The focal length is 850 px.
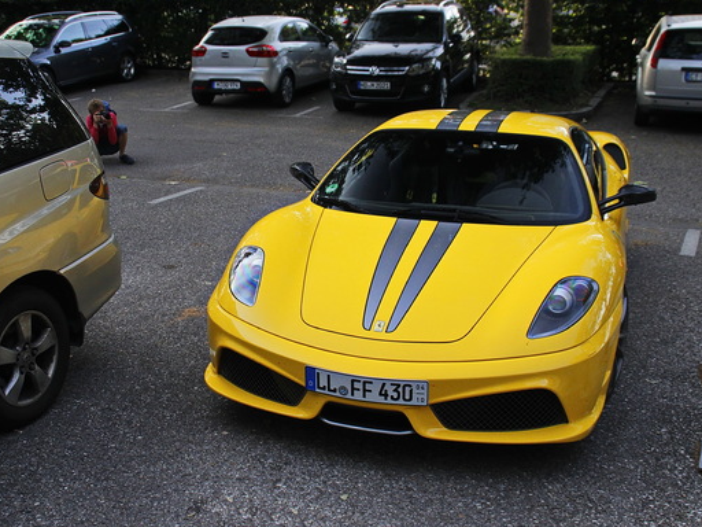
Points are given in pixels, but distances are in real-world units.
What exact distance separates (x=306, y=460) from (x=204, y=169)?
7.17m

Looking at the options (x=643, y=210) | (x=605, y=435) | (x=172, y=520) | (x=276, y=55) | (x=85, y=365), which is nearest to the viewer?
(x=172, y=520)

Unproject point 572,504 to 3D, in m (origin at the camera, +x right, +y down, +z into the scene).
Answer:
(0.90, 0.98, 3.51)

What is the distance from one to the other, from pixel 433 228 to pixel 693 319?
86.2 inches

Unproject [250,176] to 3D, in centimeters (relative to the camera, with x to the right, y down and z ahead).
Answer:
(-120, -103, 1008)

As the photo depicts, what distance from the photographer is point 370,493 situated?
3.56 meters

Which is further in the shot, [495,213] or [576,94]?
[576,94]

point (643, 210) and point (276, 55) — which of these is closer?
point (643, 210)

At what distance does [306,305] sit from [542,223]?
4.57 ft

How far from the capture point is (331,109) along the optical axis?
602 inches

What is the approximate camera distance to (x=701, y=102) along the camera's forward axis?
12.2m

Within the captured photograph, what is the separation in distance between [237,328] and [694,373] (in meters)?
2.57

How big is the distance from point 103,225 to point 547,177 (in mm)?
2469

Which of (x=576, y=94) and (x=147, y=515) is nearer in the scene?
(x=147, y=515)

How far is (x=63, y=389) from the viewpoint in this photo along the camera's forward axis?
4500 mm

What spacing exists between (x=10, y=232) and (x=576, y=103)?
38.8ft

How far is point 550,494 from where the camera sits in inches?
141

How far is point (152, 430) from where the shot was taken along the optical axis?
4.08 m

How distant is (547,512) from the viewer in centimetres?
345

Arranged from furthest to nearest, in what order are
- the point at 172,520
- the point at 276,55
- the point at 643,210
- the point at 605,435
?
the point at 276,55 → the point at 643,210 → the point at 605,435 → the point at 172,520

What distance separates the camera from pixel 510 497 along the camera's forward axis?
355 cm

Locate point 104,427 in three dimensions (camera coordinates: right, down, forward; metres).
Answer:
(-1.19, 0.79, 4.09)

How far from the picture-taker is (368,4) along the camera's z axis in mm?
19571
